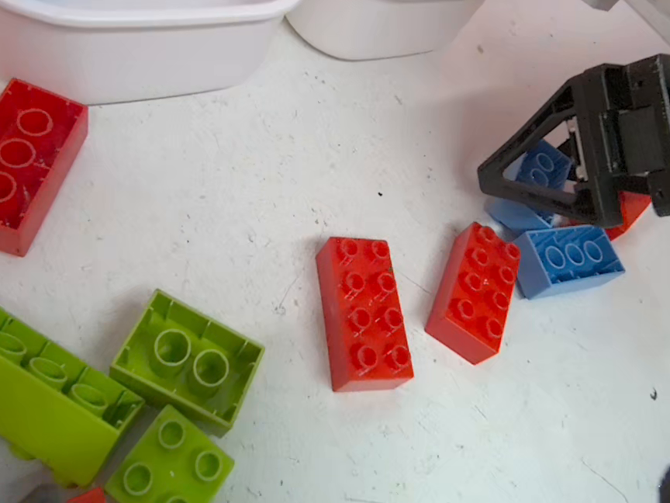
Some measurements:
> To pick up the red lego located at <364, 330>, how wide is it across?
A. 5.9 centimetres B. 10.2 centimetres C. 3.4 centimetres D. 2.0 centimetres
C. 3.4 centimetres
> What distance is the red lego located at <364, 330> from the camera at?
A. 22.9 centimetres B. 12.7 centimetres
A. 22.9 centimetres
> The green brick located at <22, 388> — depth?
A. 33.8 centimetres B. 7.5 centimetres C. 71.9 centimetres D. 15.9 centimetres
D. 15.9 centimetres
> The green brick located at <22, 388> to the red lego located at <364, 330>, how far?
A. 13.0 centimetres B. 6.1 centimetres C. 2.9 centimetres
A. 13.0 centimetres
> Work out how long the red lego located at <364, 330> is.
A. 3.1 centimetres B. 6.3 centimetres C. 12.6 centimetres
B. 6.3 centimetres
